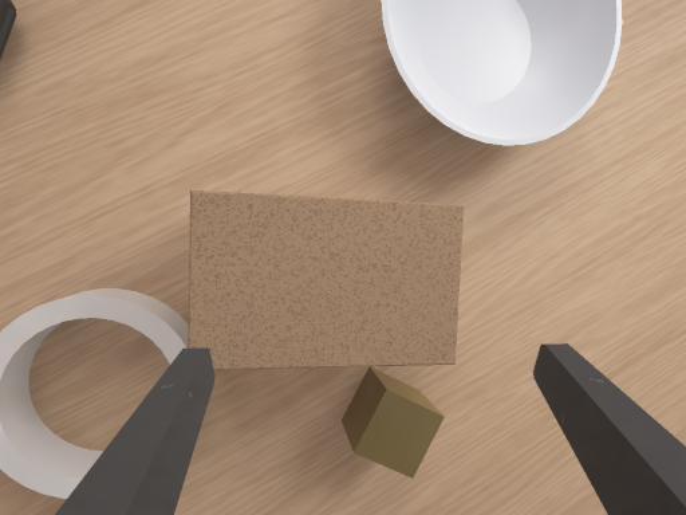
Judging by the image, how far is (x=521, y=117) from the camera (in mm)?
226

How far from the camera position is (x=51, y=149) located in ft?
0.655

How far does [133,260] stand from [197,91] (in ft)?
0.308

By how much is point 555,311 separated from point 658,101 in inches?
5.97

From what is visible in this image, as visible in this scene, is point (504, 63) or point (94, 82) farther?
point (504, 63)

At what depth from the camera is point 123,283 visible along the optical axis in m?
0.210

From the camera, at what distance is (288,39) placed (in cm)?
21.7

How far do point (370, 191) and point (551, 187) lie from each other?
4.55 inches

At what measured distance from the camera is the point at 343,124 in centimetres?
22.5

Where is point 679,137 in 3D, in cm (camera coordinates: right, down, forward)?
(22.1, -7.9, 26.5)

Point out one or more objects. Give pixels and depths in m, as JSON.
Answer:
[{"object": "bowl", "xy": [504, 62], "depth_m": 0.235}, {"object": "cube", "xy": [390, 423], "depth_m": 0.203}, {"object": "box", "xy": [323, 280], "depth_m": 0.154}]

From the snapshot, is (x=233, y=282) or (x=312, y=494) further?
(x=312, y=494)

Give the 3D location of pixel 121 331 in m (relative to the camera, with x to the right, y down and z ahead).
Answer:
(-0.116, 0.039, 0.211)

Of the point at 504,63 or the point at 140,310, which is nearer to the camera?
the point at 140,310

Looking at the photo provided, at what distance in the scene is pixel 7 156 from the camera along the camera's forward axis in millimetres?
197

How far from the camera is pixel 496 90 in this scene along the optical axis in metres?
0.236

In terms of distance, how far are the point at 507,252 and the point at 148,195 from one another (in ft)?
0.680

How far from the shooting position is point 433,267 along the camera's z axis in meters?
0.162
